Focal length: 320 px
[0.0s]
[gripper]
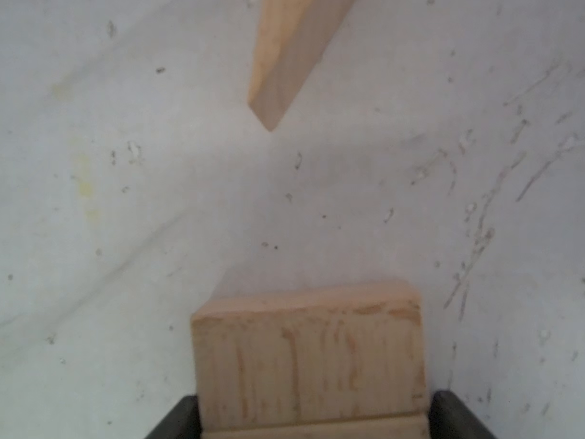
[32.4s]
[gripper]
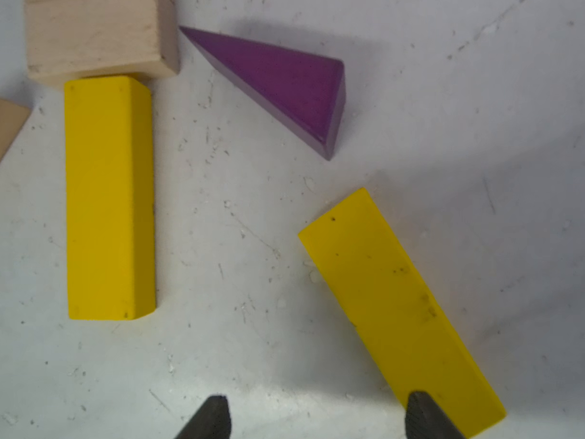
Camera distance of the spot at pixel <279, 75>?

~11.2cm

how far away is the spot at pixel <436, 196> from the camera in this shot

~12.9cm

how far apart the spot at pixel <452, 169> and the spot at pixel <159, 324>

~14.1cm

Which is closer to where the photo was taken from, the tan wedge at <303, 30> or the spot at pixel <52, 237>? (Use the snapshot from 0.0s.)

the tan wedge at <303, 30>

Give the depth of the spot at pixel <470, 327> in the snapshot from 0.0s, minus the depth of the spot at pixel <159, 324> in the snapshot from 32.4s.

-5.4cm

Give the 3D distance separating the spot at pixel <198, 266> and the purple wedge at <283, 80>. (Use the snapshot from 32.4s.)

~8.2cm

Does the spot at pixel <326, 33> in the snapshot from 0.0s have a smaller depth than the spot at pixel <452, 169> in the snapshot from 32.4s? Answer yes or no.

yes

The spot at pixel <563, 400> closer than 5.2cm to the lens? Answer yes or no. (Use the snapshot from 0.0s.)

no

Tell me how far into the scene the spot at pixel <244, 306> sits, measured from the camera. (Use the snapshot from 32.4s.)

~14.3cm

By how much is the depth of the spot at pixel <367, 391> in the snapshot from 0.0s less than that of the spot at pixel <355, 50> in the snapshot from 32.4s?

5.8cm

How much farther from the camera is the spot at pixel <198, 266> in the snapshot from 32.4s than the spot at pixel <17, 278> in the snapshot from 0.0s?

3.9cm

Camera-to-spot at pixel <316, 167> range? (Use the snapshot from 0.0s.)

~9.7cm

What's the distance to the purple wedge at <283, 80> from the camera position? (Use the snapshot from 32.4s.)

~11.1cm

